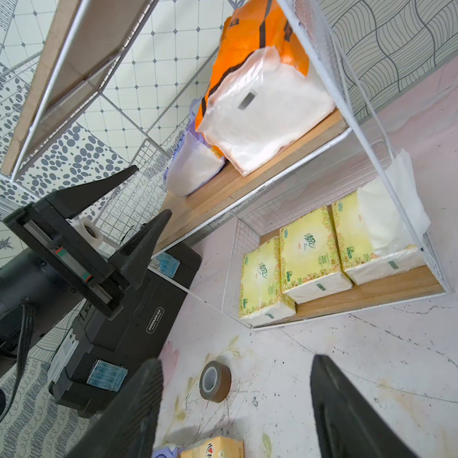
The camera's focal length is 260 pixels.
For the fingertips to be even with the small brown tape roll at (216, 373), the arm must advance 0.230 m.
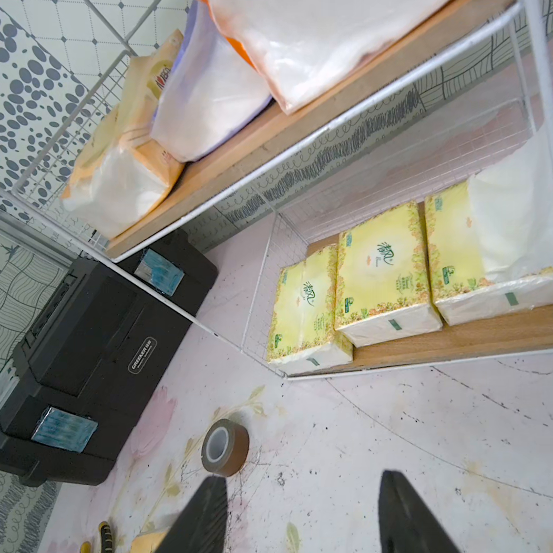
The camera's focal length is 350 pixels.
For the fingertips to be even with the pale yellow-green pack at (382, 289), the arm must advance 0.234 m.
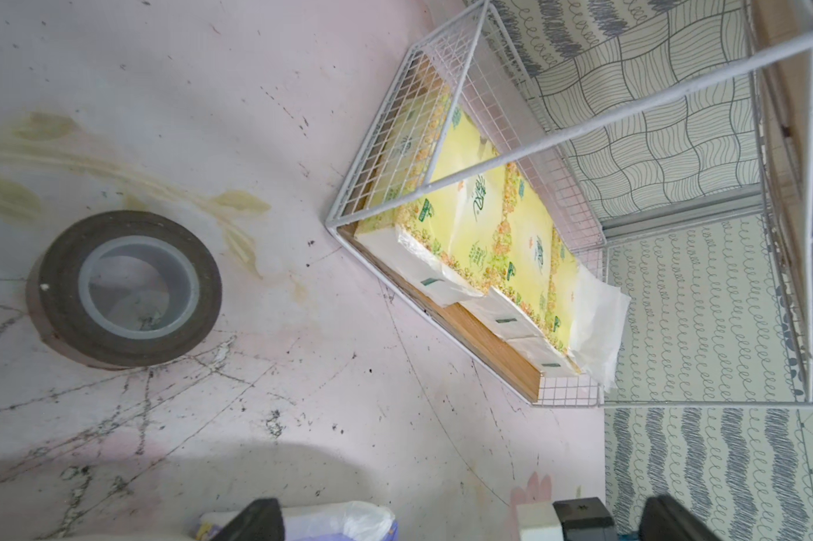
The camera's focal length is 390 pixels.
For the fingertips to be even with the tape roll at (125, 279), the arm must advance 0.076 m.
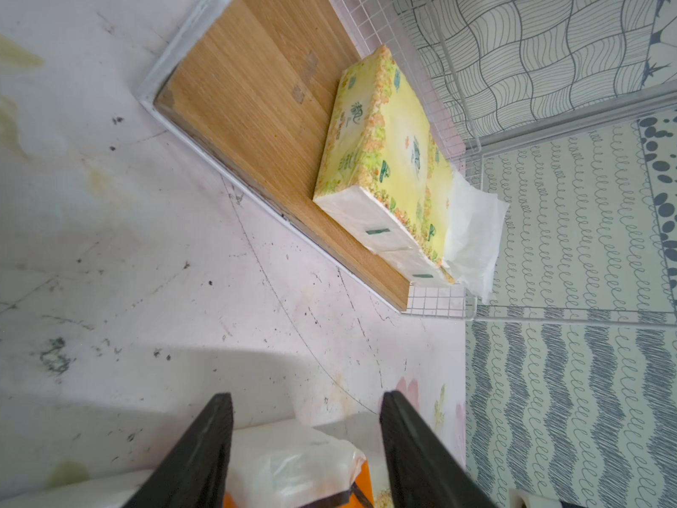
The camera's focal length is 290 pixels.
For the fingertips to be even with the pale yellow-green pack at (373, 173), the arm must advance 0.122 m.
